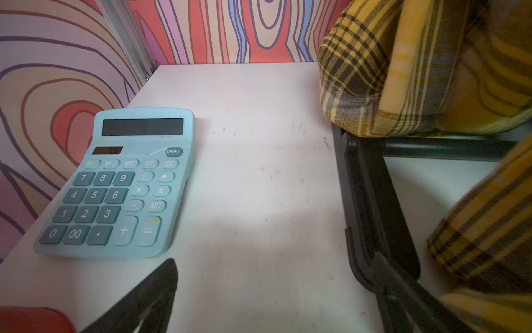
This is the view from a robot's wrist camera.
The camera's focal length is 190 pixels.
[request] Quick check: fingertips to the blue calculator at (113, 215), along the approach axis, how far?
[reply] Moving straight along its axis, the tool tip reaches the level of the blue calculator at (113, 215) after 2.8 inches.
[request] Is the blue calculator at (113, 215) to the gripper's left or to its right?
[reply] The blue calculator at (113, 215) is positioned to the gripper's left.
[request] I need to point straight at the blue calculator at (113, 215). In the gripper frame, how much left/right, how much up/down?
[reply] The sideways and vertical offset from the gripper's axis to the blue calculator at (113, 215) is 5.5 inches to the left and 1.1 inches down.
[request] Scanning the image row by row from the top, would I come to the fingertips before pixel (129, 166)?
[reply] No.
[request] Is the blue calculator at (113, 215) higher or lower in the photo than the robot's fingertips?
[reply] In the photo, the blue calculator at (113, 215) appears higher than the robot's fingertips.
